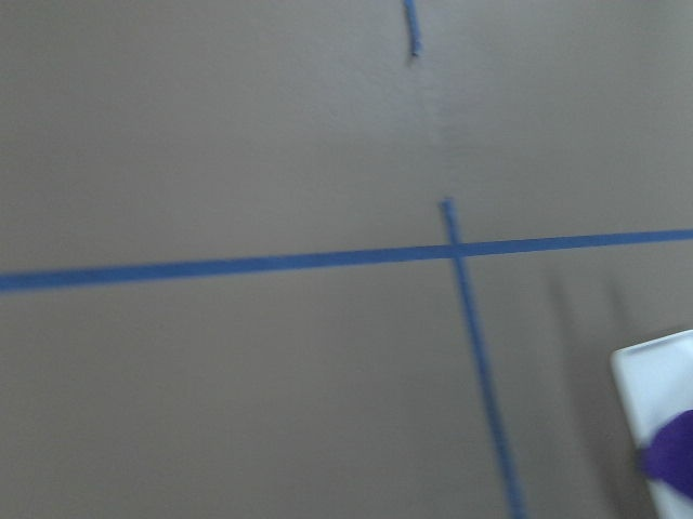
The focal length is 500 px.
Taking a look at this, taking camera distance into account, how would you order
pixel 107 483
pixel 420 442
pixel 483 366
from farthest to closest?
pixel 483 366 → pixel 420 442 → pixel 107 483

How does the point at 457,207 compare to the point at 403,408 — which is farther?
the point at 457,207

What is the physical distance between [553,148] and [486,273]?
13.7 cm

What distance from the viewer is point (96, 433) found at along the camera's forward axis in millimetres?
269

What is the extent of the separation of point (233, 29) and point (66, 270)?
0.19 meters

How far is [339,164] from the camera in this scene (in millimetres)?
353

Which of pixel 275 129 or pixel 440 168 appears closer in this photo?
pixel 275 129

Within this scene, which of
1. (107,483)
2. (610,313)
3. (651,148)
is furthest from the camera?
(651,148)

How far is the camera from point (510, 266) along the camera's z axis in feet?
1.27

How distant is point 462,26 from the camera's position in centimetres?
42.0

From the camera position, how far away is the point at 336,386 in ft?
1.05

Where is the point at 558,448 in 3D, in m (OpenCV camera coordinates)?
(0.155, 0.136, 0.369)

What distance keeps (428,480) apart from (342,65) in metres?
0.30

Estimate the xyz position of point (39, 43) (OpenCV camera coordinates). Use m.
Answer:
(-0.182, -0.130, 0.297)

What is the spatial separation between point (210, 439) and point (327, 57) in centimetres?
27.1

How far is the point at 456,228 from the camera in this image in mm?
378

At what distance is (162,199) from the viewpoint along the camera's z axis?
0.30m

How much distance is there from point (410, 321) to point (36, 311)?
0.23 meters

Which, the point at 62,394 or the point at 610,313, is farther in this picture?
the point at 610,313

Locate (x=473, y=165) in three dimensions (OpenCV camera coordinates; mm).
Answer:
(99, -76, 395)

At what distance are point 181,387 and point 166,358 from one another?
1.9cm

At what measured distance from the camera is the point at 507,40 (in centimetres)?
43.6

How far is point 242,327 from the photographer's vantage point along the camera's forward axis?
0.31 m
